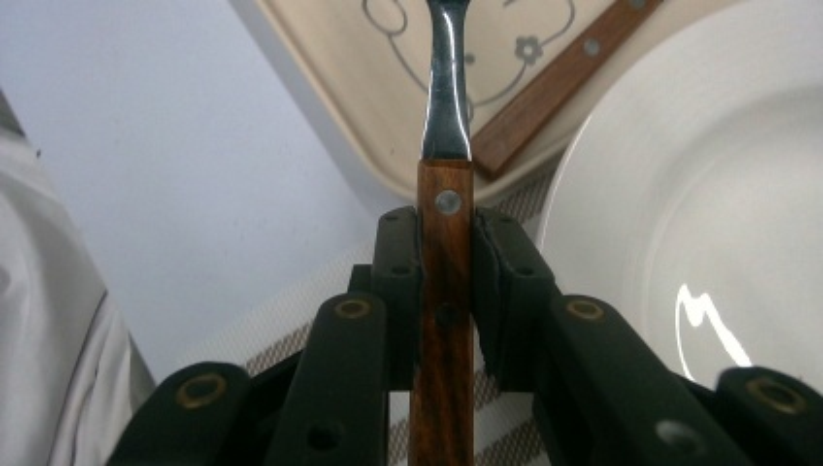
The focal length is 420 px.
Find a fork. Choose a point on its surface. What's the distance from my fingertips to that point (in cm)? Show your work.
Where the fingertips would meet: at (444, 257), depth ≈ 11.2 cm
Fork: at (445, 224), depth ≈ 9.3 cm
Ahead = object depth - fingertip depth = 9.3 - 11.2 = -1.9 cm
Right of the fingertips ≈ -0.1 cm
Down from the fingertips ≈ -0.8 cm
Total distance = sqrt(ahead^2 + right^2 + down^2) = sqrt((-1.9)^2 + (-0.1)^2 + (-0.8)^2) = 2.1 cm
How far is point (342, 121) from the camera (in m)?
0.147
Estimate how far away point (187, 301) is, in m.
0.152
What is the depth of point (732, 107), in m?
0.132
